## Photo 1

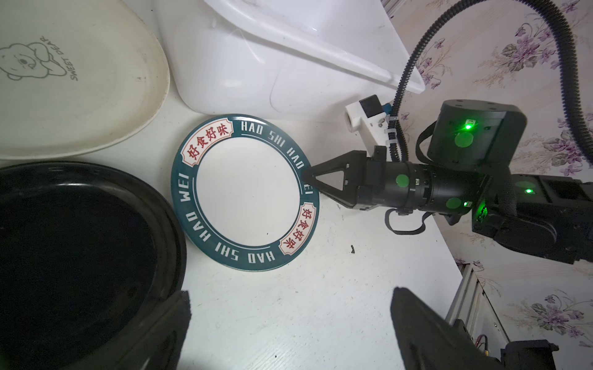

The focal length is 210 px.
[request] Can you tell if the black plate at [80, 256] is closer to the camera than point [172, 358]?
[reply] No
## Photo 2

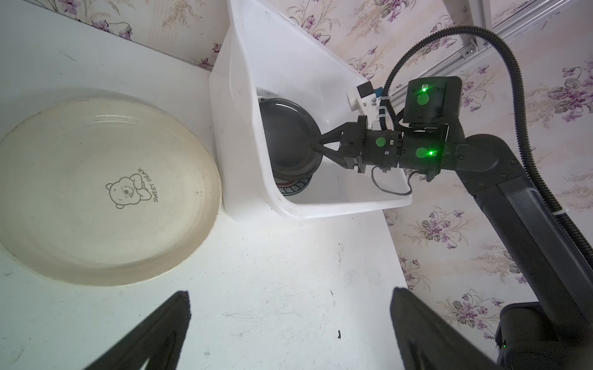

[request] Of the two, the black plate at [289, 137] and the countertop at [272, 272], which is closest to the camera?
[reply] The countertop
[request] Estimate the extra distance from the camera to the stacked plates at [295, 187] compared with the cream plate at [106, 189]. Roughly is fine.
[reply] 14 cm
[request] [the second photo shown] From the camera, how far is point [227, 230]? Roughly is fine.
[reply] 31 cm
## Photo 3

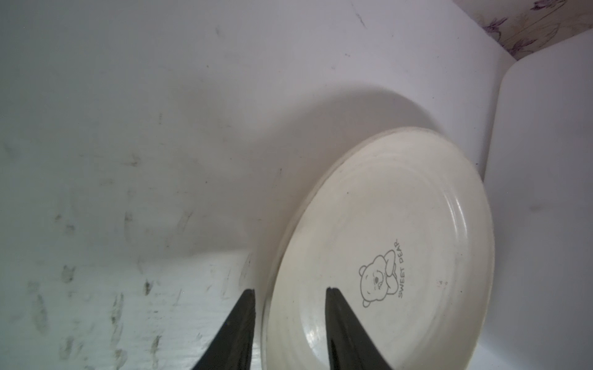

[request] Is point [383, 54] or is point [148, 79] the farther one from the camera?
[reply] Point [383, 54]
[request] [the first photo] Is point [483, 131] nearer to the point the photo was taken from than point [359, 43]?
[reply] Yes
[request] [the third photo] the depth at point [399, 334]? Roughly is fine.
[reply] 17 cm
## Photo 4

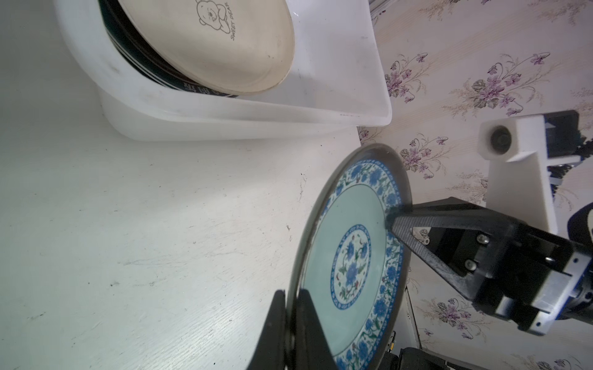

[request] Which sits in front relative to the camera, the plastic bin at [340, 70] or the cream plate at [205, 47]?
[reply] The cream plate
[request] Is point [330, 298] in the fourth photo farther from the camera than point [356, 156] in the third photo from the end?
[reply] No
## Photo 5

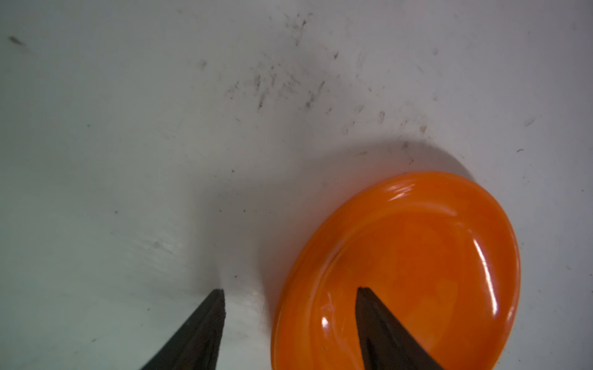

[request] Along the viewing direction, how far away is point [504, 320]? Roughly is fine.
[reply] 13 cm
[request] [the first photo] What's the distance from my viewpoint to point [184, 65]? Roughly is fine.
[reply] 20 cm
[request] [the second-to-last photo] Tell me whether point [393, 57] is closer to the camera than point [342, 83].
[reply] No
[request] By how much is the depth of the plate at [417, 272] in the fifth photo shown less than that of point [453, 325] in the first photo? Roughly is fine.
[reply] 30 cm
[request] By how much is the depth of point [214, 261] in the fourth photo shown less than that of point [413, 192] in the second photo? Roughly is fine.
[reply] 44 cm
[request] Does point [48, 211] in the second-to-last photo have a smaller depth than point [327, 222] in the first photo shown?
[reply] Yes
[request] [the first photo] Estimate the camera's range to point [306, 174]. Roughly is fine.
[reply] 29 cm
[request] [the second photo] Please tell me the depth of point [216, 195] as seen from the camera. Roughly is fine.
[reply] 30 cm
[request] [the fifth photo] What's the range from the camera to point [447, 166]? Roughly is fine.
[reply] 12 cm
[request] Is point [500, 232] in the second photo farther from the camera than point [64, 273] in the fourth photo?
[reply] Yes
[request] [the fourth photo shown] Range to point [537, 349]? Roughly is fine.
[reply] 51 cm
